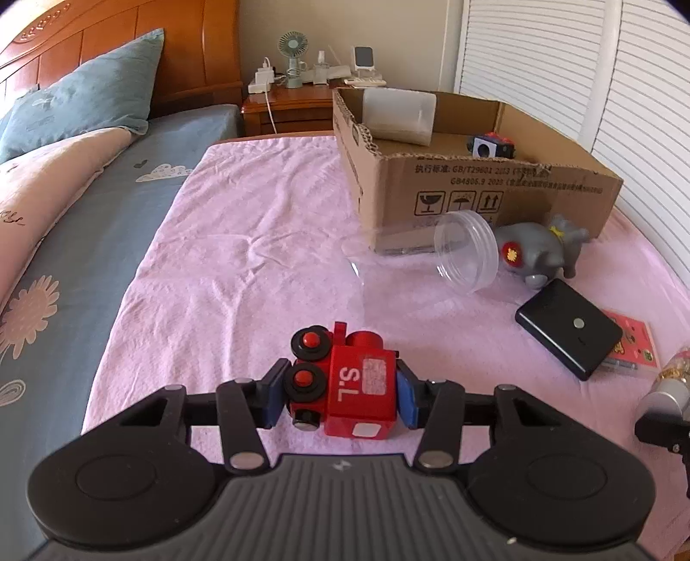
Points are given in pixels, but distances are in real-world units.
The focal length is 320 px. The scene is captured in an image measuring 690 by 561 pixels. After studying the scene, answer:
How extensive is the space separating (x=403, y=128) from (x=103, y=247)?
0.436m

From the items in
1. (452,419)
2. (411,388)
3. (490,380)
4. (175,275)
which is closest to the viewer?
(452,419)

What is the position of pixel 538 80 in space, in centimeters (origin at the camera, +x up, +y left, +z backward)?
(57.2, -54.1, -61.9)

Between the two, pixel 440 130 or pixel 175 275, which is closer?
pixel 175 275

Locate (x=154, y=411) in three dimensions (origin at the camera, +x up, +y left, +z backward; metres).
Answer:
(-0.037, 0.056, -0.079)

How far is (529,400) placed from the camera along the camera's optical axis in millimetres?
80

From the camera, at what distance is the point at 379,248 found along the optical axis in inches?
8.71

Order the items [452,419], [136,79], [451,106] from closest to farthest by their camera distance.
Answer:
[452,419]
[451,106]
[136,79]

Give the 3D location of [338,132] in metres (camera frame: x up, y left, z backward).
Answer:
(0.174, 0.003, -0.328)

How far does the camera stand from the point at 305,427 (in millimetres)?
128

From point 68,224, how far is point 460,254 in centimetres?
61.8

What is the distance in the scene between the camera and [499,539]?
0.117 ft

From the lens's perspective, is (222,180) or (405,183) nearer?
(405,183)

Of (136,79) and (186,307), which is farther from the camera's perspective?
(136,79)

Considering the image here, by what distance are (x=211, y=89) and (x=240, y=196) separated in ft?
2.762

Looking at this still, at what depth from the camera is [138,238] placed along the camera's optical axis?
38.5 cm

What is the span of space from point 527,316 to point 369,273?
0.110 meters

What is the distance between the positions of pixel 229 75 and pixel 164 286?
3.127ft

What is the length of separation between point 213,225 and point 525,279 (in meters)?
0.252

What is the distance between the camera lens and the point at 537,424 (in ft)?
0.245

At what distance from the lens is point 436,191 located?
194mm

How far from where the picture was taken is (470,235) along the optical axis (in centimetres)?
17.9

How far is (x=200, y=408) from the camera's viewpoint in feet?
0.297
